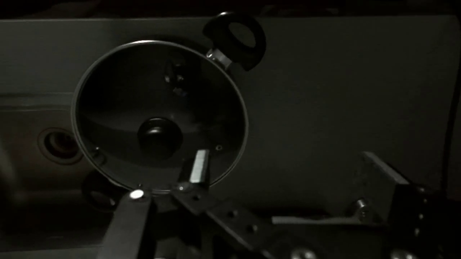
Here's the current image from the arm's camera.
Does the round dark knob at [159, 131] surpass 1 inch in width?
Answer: Yes
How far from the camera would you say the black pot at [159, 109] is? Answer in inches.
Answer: 18.6
